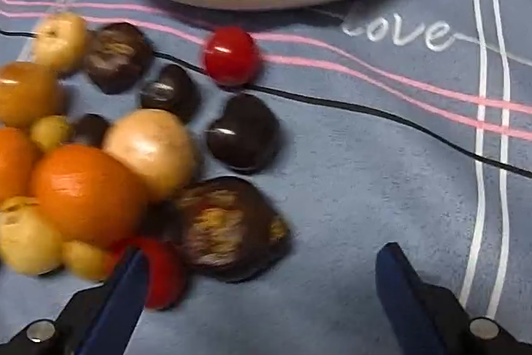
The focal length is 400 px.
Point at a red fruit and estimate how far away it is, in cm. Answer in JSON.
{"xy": [231, 53], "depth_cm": 19.6}
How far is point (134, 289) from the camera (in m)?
0.099
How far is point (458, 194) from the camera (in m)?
0.157
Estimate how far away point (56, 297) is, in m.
0.163
